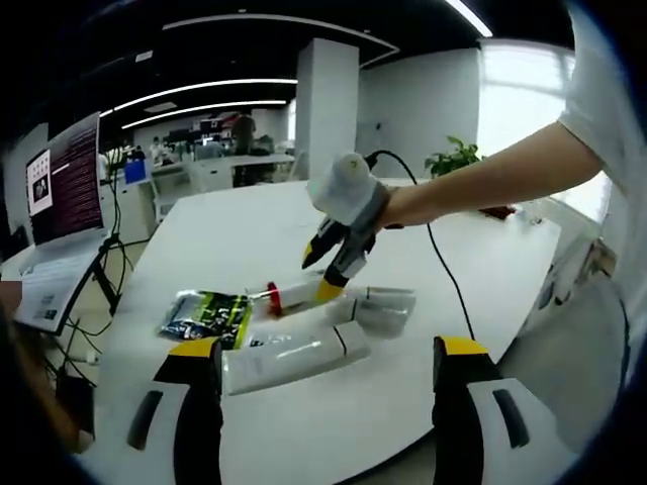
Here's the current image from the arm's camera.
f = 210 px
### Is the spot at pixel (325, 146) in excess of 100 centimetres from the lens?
yes

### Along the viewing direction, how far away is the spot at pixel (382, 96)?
296 centimetres

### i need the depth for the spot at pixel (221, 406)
17 centimetres

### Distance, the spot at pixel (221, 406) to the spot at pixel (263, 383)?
6 centimetres

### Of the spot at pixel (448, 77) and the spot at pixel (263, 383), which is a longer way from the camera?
the spot at pixel (448, 77)

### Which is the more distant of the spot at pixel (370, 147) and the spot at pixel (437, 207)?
the spot at pixel (370, 147)

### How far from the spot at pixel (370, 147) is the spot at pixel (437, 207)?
378 centimetres

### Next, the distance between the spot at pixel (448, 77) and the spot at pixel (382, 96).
133 centimetres

